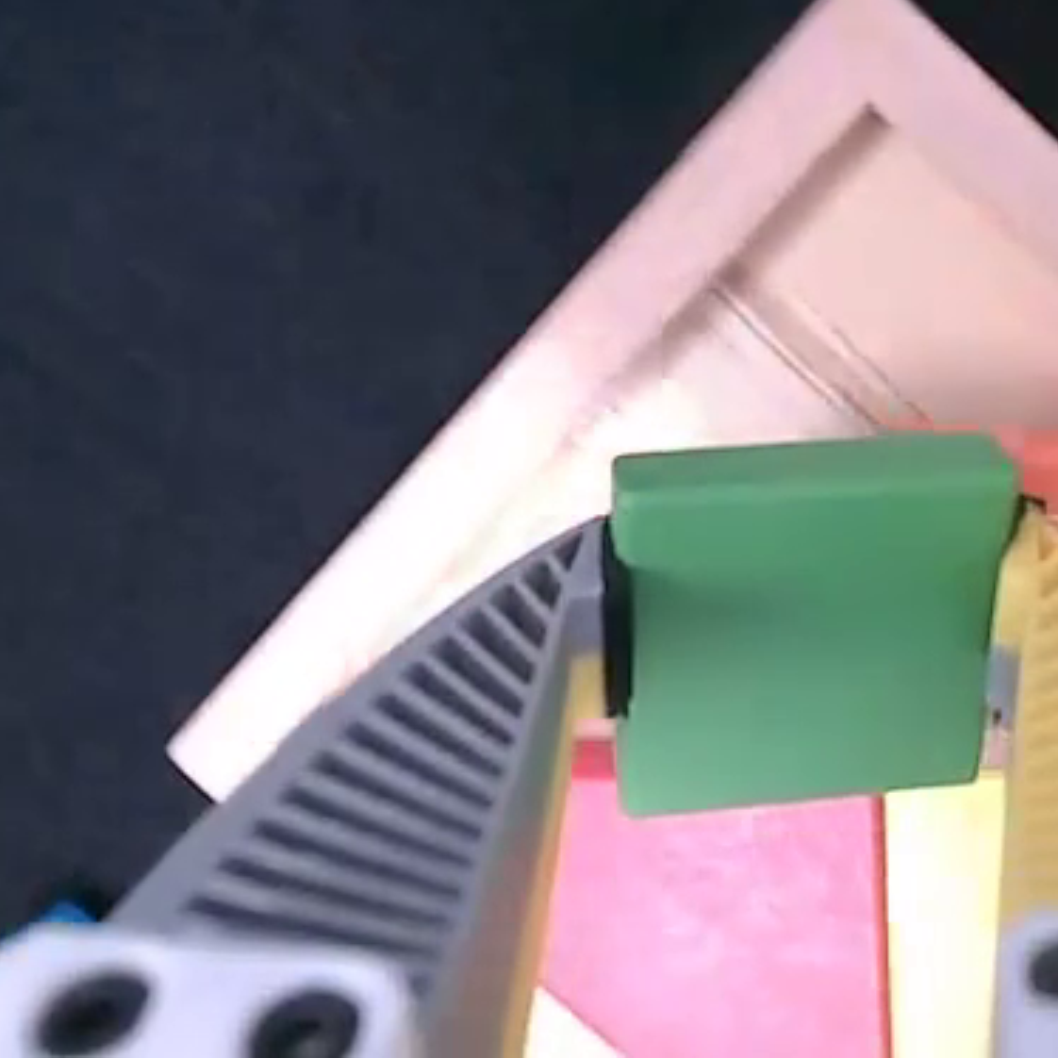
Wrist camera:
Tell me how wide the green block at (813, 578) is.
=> 34 millimeters, roughly.
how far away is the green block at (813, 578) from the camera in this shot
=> 121 millimeters or so.
